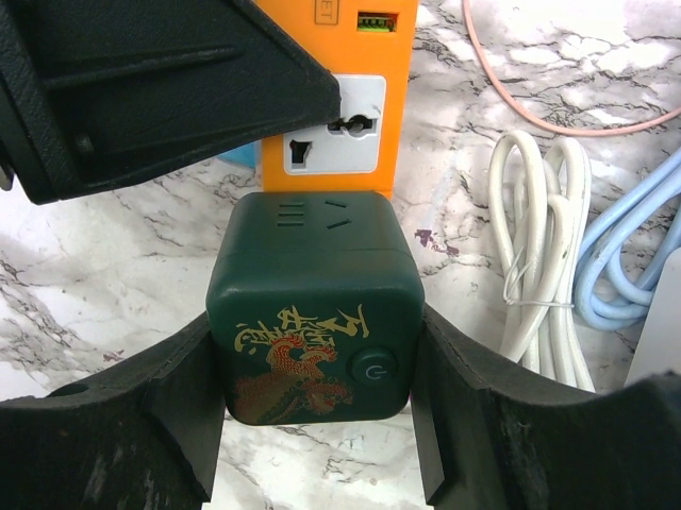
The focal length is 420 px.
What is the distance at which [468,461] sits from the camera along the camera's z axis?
0.269 feet

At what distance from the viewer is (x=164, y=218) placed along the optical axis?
0.24m

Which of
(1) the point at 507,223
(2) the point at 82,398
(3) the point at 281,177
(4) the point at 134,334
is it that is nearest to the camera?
(2) the point at 82,398

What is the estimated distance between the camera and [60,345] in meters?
0.26

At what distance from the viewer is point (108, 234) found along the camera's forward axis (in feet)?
0.82

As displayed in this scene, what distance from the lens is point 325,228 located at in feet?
0.40

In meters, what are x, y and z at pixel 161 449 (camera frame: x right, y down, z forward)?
(-0.037, 0.039, 0.083)

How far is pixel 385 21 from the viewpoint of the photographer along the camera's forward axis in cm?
12.8

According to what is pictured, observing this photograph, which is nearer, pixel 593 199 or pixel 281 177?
pixel 281 177

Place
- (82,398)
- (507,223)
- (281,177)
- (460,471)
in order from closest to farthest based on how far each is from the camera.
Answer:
(82,398)
(460,471)
(281,177)
(507,223)

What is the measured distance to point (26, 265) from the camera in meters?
0.26

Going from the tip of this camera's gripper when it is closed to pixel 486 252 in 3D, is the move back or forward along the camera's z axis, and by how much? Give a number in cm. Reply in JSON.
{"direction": "forward", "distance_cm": 7.2}

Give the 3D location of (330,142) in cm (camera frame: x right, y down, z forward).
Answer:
(-0.5, -3.9, 14.1)

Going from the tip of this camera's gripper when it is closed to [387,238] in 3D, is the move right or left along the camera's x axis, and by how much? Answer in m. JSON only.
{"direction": "right", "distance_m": 0.018}

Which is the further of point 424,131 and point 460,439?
point 424,131

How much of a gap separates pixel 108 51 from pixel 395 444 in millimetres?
220

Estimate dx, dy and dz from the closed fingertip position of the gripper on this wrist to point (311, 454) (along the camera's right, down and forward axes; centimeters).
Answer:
(-1.3, 9.3, 8.9)

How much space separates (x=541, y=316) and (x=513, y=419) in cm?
13.7

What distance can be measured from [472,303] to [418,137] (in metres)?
0.09

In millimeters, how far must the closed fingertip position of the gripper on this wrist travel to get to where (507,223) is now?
110

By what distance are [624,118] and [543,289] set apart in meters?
0.10

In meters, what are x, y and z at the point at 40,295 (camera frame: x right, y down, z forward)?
(-0.190, 0.024, 0.259)

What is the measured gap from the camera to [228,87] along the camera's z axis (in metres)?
0.11

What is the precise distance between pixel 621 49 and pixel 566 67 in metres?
0.03

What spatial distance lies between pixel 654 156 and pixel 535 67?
7.5 cm

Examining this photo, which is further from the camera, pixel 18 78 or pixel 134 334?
pixel 134 334

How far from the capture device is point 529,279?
0.597 feet
